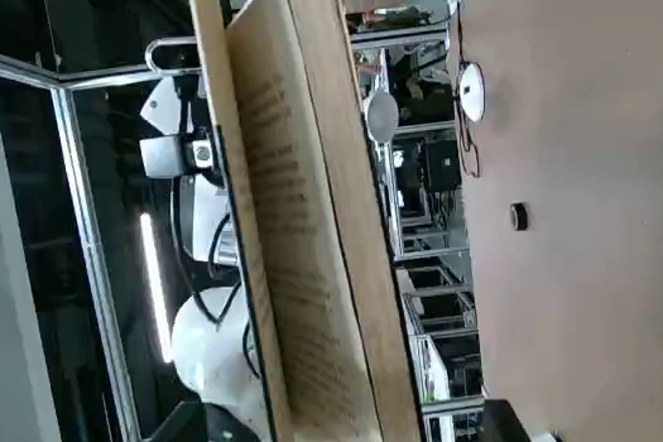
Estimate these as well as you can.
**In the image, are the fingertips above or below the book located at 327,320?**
The fingertips appear below the book located at 327,320 in the image.

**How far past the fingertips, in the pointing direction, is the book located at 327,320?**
The book located at 327,320: 3.0 cm.

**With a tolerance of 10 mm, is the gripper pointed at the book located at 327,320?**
No.

